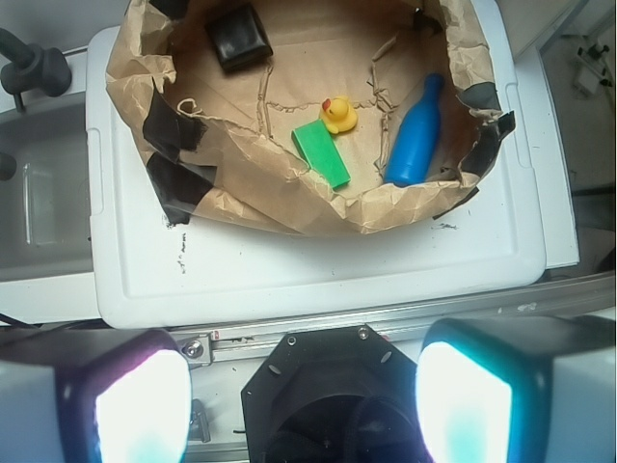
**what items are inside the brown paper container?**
a rubber duck, a green block, a blue bottle and a black object

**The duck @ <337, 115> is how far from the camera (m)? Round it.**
0.27 metres

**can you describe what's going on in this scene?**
a crumpled brown paper container with black tape on its edges sits on a white surface, with a few small colorful objects inside. parts of a gripper with brightly glowing fingers show at the bottom, and there's a grey sink-like basin on the left.

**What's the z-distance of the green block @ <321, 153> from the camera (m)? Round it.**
0.27 metres

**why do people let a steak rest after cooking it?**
resting helps the meat hold on to its juices when you cut it.

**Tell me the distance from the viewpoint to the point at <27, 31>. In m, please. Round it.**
0.27 metres

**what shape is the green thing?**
it's a rectangular block.

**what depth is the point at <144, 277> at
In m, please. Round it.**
0.28 metres

